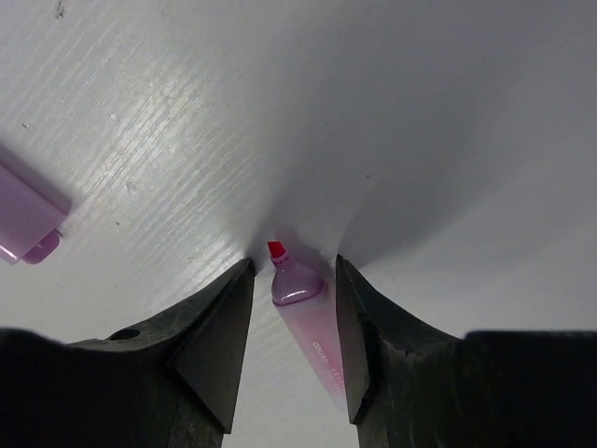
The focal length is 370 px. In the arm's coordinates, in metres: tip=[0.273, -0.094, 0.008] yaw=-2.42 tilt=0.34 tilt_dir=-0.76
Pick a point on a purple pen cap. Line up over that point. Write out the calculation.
Purple pen cap: pixel (30, 219)
Going straight down, the gripper lands at: (293, 267)
Error right in the picture ≈ -0.089 m
Error up in the picture ≈ 0.029 m
Picture right, in the arm's axes = (cos(yaw), sin(yaw)) = (cos(-2.42), sin(-2.42)) = (-0.751, -0.661)
Picture up, in the arm's axes = (-sin(yaw), cos(yaw)) = (0.661, -0.751)
Move = error right × picture right + error up × picture up = -0.089 × (-0.751, -0.661) + 0.029 × (0.661, -0.751) = (0.086, 0.037) m
New position = tip + move = (0.273, -0.094) + (0.086, 0.037) = (0.359, -0.057) m
Distance to move = √(0.086² + 0.037²) = 0.094 m
Lined up already (within 0.02 m)? 0.094 ≥ 0.02, so no
